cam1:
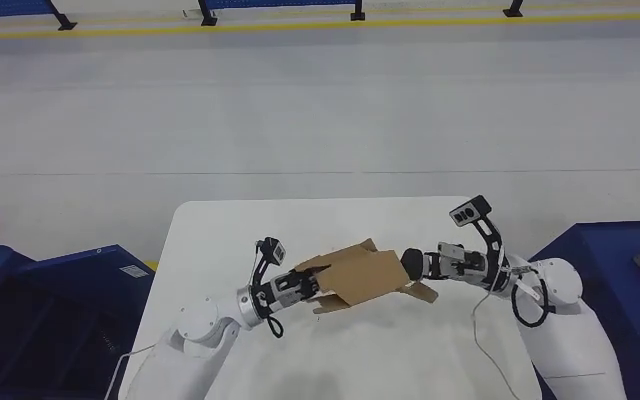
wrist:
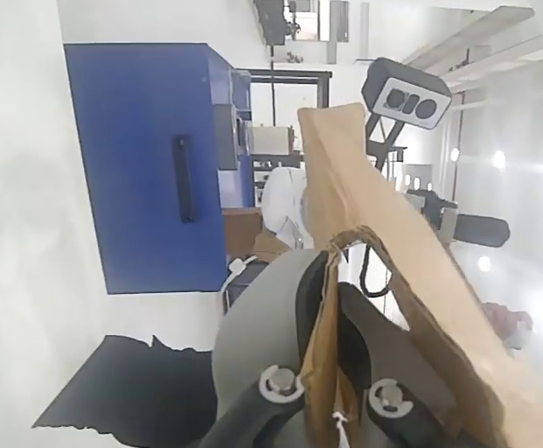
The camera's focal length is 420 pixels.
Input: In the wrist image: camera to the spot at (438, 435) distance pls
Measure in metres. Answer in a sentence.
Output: That's 0.07 m.
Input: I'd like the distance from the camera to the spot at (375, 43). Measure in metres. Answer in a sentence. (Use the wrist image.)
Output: It's about 7.08 m away.
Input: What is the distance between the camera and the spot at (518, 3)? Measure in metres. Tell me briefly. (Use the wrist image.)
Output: Roughly 5.23 m from the viewpoint.
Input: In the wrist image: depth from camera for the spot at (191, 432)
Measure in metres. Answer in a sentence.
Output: It's 0.80 m away.
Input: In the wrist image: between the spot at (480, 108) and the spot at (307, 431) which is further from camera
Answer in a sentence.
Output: The farther one is the spot at (480, 108).
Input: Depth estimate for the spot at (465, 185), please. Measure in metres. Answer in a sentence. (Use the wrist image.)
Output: Its depth is about 6.79 m.
